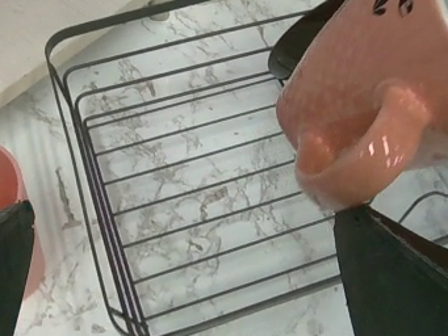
Input: After a horizontal flip of this photo, the gripper would be on which side of the unloaded pink mug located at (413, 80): left or right?
Output: right
Input: To close the horizontal gap between the unloaded pink mug and the gripper by moving only the unloaded pink mug, should it be shifted right or left?
Output: left
